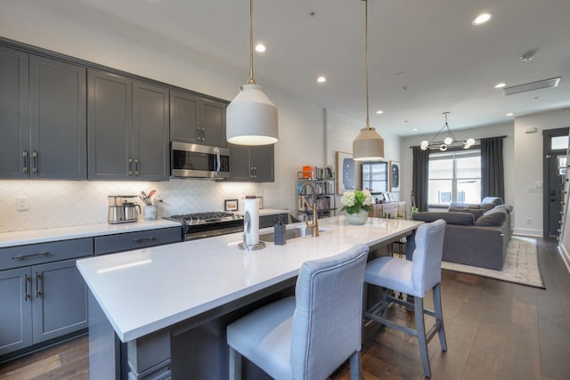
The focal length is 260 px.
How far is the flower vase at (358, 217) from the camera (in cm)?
264.8
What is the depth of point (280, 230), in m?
1.771
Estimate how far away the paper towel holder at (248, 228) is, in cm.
164.9
